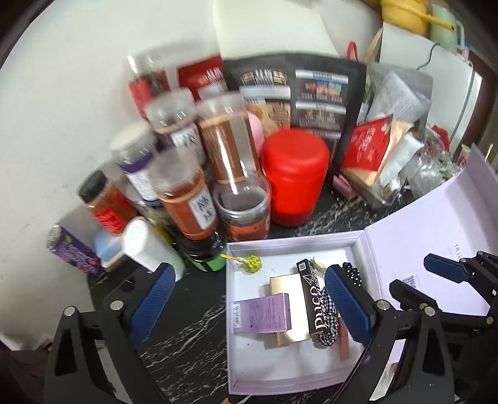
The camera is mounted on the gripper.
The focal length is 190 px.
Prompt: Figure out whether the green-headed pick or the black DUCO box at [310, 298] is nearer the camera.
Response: black DUCO box

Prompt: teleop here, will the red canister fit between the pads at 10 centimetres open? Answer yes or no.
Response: yes

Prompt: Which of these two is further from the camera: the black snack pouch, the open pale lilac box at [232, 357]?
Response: black snack pouch

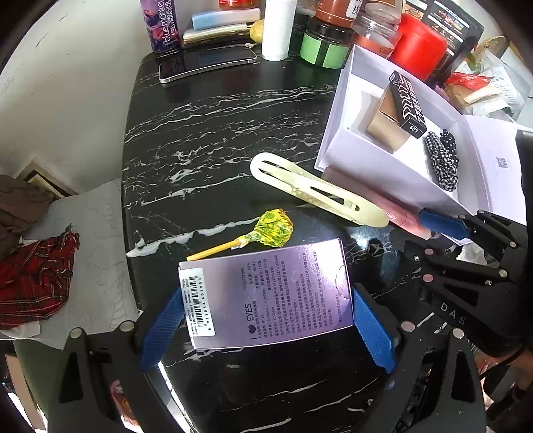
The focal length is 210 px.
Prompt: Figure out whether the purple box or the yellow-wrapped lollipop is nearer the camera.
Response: purple box

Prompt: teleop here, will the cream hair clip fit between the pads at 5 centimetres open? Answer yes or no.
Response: yes

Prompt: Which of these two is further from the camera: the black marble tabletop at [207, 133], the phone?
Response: phone

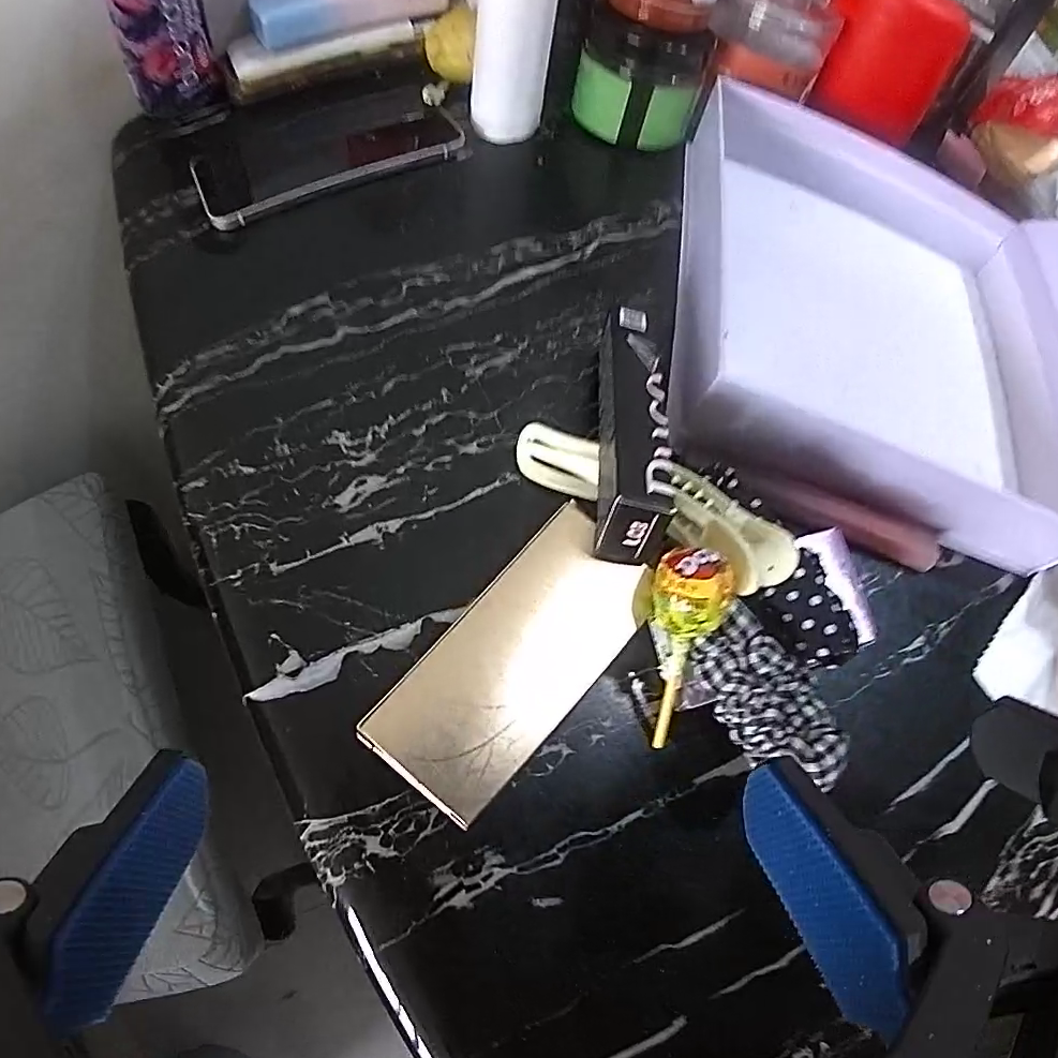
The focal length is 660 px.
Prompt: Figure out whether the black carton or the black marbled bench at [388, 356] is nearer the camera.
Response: black carton

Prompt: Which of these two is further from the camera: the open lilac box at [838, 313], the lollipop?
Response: open lilac box

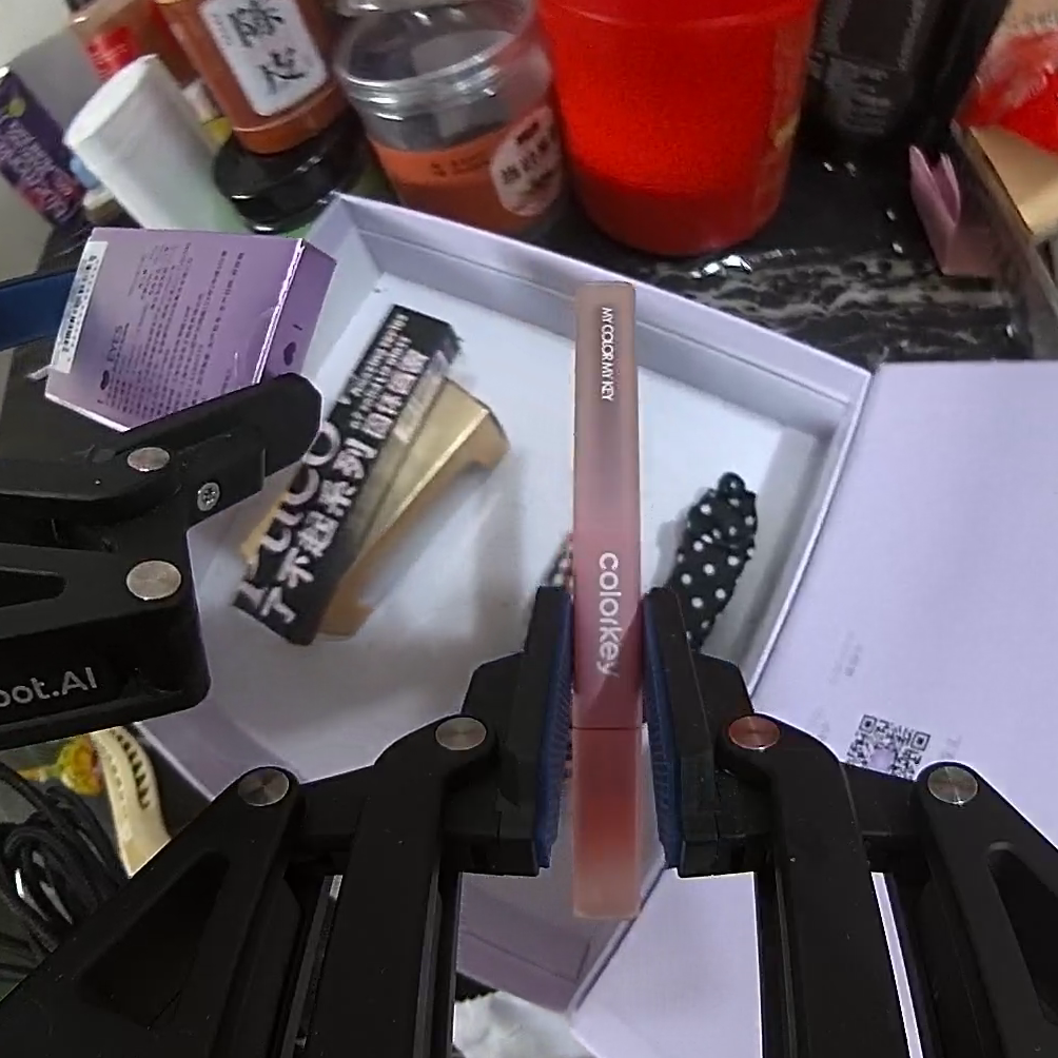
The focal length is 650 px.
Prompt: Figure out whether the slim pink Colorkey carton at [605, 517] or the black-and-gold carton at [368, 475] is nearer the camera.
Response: slim pink Colorkey carton

